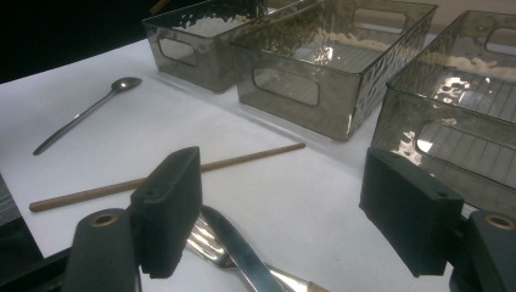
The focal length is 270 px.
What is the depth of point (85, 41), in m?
0.589
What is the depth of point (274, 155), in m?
0.264
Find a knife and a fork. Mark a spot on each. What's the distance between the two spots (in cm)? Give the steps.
Knife: pixel (254, 270), depth ≈ 16.7 cm
Fork: pixel (205, 245), depth ≈ 19.3 cm
Offset across the image ≈ 3.7 cm
Depth offset = 19.3 - 16.7 = 2.6 cm
Total distance = sqrt(offset across the image^2 + depth offset^2) = sqrt(3.7^2 + 2.6^2) = 4.5 cm
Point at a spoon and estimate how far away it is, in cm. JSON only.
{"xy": [125, 83], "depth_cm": 39.4}
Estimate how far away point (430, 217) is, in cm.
6.8
